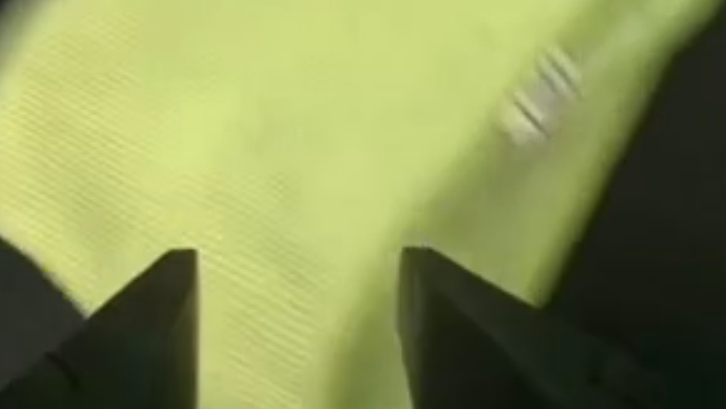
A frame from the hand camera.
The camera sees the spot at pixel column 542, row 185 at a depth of 19.2 cm.
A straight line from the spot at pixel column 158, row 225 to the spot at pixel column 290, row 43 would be 5.7 cm long.
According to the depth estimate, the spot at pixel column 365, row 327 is 19.4 cm from the camera.
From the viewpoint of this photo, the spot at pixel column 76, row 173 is 20.8 cm away.
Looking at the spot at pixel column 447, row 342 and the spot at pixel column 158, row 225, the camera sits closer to the spot at pixel column 447, row 342.
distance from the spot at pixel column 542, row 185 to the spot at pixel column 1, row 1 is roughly 15.6 cm
